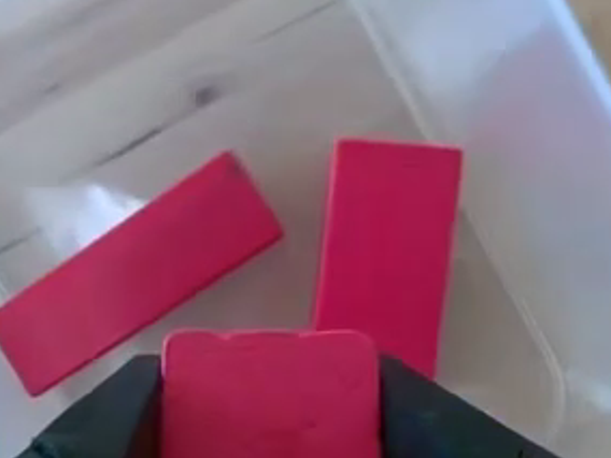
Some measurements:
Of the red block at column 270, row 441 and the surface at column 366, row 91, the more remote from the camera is the surface at column 366, row 91.
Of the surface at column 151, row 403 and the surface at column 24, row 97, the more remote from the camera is the surface at column 24, row 97.
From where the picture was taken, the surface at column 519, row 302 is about 0.184 m away.
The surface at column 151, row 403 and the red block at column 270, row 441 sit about 0.016 m from each other.
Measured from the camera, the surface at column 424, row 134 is 0.183 m away.
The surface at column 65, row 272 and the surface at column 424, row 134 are 0.096 m apart.
